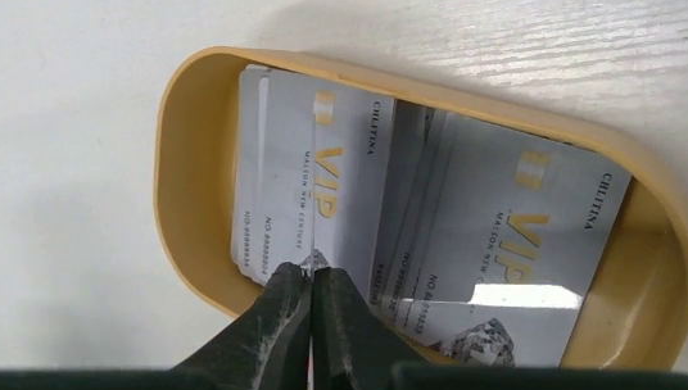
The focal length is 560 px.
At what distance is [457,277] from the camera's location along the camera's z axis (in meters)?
0.198

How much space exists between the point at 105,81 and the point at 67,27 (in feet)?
0.147

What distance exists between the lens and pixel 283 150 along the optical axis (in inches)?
8.31

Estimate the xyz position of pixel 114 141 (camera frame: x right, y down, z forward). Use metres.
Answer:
(-0.130, -0.030, 0.309)

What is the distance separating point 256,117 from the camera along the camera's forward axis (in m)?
0.217

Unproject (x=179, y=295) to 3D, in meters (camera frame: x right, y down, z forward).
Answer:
(-0.091, 0.056, 0.301)

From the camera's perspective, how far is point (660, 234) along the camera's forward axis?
163 mm

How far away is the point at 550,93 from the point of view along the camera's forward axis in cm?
18.1

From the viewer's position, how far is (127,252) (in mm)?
321

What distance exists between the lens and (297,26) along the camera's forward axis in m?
0.230

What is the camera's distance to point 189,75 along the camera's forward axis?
21.2 centimetres

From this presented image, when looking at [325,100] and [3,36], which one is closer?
[325,100]

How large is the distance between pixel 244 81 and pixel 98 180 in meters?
0.156

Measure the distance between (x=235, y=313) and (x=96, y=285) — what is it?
6.90 inches

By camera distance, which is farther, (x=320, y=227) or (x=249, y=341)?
(x=320, y=227)

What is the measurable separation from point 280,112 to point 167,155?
54 mm

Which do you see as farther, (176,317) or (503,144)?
(176,317)

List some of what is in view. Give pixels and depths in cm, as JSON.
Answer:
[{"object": "oval tan tray", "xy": [168, 162], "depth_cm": 22.7}]
